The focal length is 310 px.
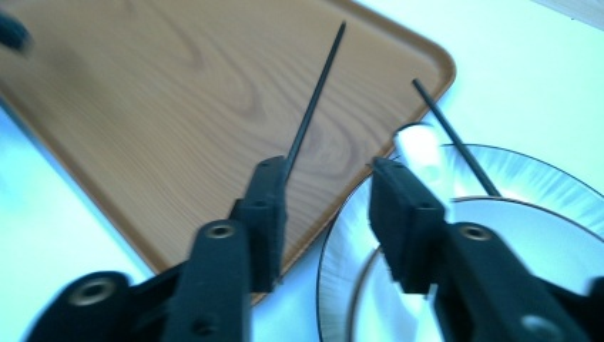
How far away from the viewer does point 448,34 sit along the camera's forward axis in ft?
0.905

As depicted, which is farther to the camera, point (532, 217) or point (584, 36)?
point (584, 36)

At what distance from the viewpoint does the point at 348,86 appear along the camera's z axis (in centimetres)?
24.3

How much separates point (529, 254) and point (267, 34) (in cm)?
24.5

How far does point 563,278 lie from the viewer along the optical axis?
0.430ft

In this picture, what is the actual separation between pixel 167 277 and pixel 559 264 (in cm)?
15.3

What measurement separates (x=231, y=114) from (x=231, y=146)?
1.09 inches

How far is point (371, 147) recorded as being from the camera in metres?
0.218

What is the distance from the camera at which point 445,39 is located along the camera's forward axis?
0.896 ft

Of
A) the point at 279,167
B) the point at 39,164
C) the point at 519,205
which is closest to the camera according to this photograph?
the point at 279,167

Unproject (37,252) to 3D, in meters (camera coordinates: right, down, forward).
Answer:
(-0.158, 0.049, 0.184)

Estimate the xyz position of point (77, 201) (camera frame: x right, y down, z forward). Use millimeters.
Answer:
(-145, 20, 200)

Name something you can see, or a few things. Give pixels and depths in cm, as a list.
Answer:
- plate [542,185]: 18.3 cm

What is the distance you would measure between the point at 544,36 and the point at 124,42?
14.65 inches

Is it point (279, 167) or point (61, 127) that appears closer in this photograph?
point (279, 167)

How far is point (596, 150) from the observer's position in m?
0.220

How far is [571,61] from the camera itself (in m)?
0.261

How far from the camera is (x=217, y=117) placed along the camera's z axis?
9.05 inches
